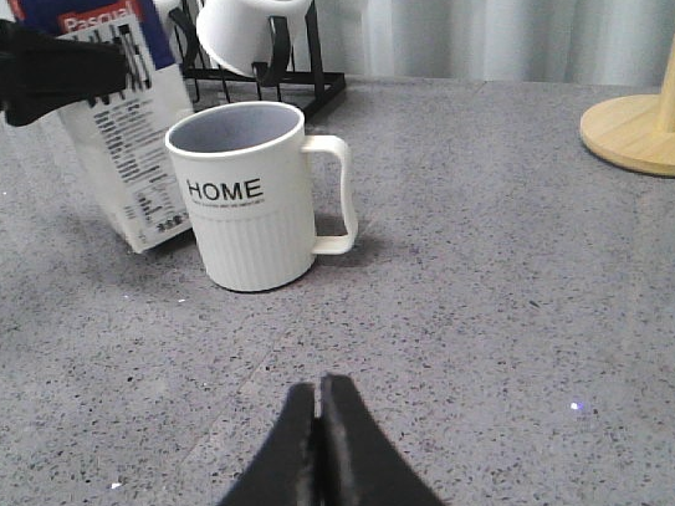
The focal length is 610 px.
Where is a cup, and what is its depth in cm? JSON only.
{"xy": [241, 153], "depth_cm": 31.9}
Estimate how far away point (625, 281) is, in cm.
34.1
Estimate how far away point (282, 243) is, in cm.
36.0
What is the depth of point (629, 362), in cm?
29.2
